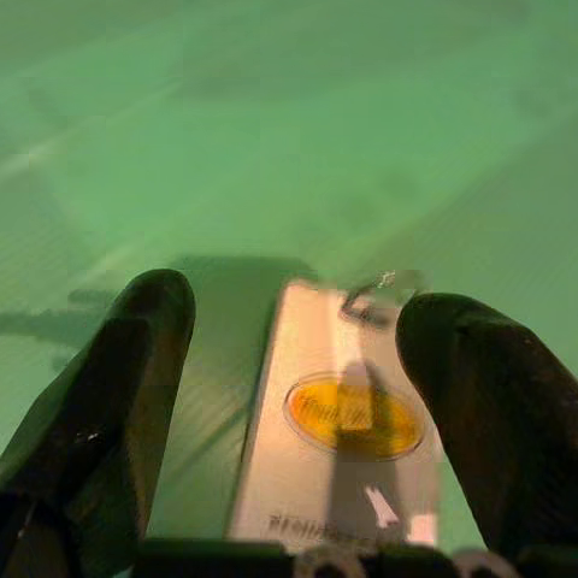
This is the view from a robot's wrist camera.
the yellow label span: 3.2 cm
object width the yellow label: 1.6 cm
